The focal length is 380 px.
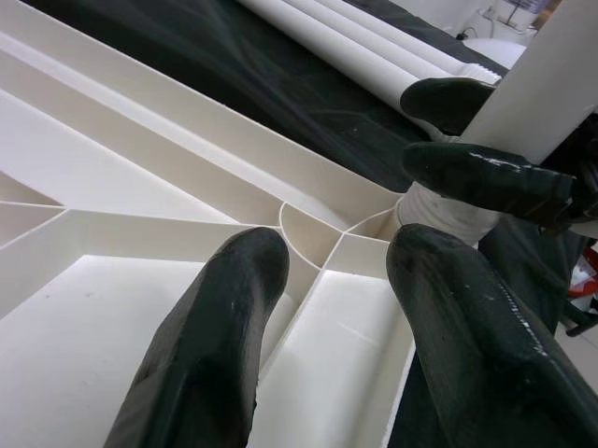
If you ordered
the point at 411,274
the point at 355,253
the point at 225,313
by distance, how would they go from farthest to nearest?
the point at 355,253 > the point at 411,274 > the point at 225,313

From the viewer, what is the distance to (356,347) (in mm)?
180

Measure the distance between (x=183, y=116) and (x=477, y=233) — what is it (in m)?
0.206

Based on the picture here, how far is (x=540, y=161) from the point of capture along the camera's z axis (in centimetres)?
16.4

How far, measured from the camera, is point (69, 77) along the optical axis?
0.269 meters

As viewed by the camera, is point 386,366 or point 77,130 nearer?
point 386,366

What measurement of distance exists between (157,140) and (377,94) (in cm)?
25.6

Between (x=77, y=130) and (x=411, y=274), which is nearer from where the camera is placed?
(x=411, y=274)

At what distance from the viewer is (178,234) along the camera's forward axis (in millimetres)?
183

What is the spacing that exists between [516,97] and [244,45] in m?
0.344

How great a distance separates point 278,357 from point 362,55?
0.361 metres

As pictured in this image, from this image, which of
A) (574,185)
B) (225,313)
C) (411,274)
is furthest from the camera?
(574,185)

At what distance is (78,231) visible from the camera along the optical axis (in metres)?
0.169

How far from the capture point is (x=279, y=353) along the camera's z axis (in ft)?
0.554

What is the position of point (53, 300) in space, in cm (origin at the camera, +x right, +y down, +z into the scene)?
(-10.7, 3.2, 16.2)

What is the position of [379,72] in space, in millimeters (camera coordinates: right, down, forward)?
(82, -162, 403)

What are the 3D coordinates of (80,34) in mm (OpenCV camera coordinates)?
(-154, -132, 261)

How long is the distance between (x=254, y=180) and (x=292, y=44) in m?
0.274

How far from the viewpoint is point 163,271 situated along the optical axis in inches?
7.34

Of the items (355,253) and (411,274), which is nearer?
(411,274)

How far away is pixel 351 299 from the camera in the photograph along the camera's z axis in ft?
0.659

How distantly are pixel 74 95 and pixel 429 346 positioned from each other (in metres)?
0.258

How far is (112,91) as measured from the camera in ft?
0.901
